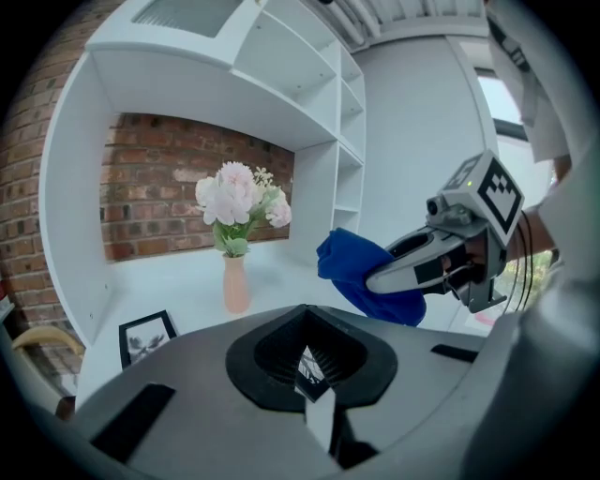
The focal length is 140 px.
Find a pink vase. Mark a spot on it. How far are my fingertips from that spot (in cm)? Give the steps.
Where the fingertips would meet: pixel (312, 302), depth ~ 11.0 cm
Pink vase: pixel (236, 284), depth ~ 26.3 cm
Forward = object depth - fingertip depth = 26.3 - 11.0 = 15.3 cm
Right of the fingertips ~ -14.2 cm
Down from the fingertips ~ 4.2 cm
Total distance = sqrt(forward**2 + right**2 + down**2) = sqrt(15.3**2 + (-14.2)**2 + 4.2**2) = 21.3 cm
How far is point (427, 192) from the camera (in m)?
0.725
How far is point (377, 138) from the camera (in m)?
0.851
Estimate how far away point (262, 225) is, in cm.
64.9
